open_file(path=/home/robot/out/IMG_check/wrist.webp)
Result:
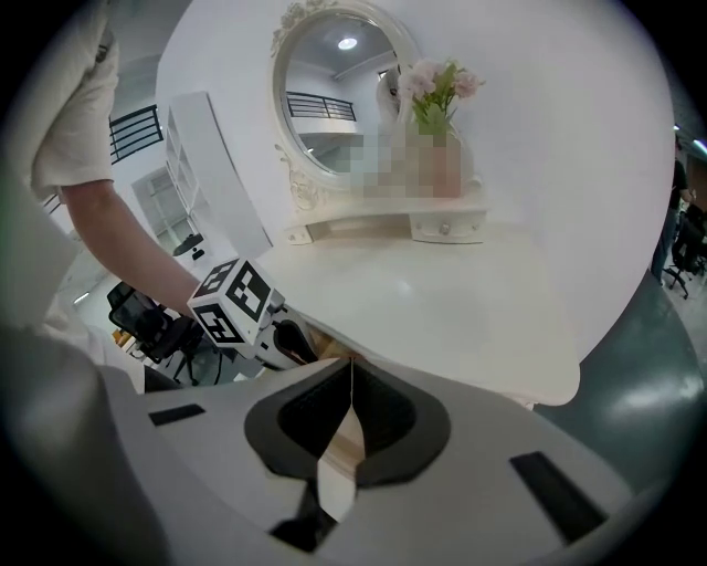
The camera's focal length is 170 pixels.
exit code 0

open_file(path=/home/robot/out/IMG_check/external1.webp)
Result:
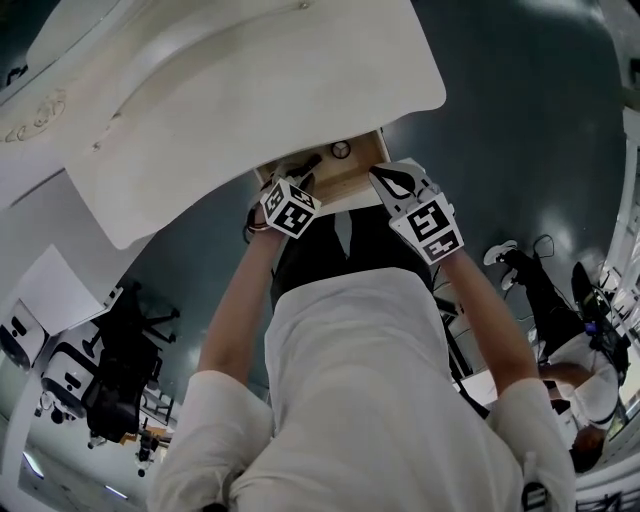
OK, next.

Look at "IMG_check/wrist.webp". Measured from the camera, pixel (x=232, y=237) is 94.6 cm away.
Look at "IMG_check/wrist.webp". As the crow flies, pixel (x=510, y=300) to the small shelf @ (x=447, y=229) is 20.4 cm.
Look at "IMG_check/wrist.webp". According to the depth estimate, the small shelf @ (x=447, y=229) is 34.7 cm from the camera.
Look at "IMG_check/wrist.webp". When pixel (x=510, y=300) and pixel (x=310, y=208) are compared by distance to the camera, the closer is pixel (x=510, y=300).
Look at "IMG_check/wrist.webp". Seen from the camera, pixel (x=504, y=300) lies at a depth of 21.9 cm.
